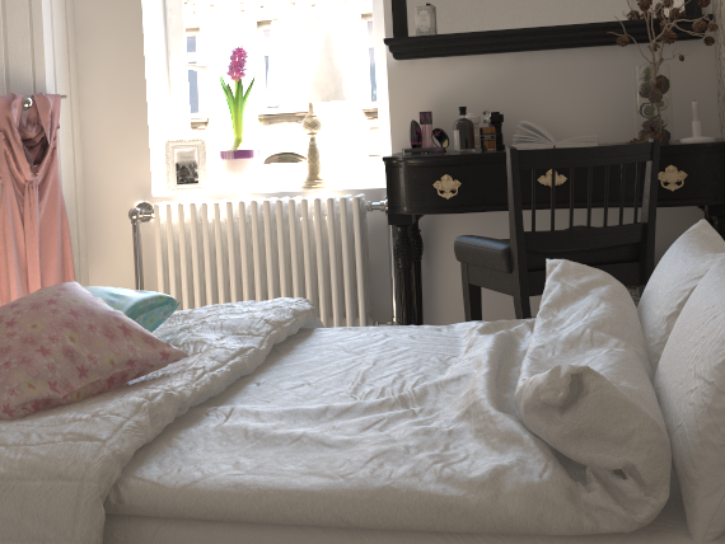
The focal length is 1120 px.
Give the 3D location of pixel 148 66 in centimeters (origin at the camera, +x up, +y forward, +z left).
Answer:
(80, 430, 84)

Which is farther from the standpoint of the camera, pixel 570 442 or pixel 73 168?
pixel 73 168

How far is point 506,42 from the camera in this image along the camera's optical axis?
13.0 ft

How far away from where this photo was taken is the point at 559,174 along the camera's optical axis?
3685mm

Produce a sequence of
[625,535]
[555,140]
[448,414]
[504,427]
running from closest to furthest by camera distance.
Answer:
[625,535]
[504,427]
[448,414]
[555,140]

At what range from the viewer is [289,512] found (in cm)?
151

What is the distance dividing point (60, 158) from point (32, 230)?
329mm

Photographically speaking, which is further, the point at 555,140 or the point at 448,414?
the point at 555,140

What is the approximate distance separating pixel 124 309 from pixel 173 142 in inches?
87.3

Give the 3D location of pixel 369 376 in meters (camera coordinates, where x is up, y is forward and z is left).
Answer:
(-0.19, 2.13, -0.01)

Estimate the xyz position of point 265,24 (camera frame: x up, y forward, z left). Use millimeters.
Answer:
(988, 4417, 386)

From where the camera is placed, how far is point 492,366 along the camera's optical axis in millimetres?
1930

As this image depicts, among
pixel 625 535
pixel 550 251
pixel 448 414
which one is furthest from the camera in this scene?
pixel 550 251

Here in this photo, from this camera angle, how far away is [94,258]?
14.5 feet

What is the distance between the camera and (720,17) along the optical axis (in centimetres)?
370

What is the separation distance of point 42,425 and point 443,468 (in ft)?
1.99

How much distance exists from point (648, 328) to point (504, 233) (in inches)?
78.2

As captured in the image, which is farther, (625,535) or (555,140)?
(555,140)

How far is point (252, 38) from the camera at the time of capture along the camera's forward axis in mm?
4436

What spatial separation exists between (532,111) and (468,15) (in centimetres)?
41

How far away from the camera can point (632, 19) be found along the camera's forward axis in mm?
3924

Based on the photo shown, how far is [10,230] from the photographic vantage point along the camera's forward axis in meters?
3.95

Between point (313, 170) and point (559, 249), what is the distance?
54.5 inches
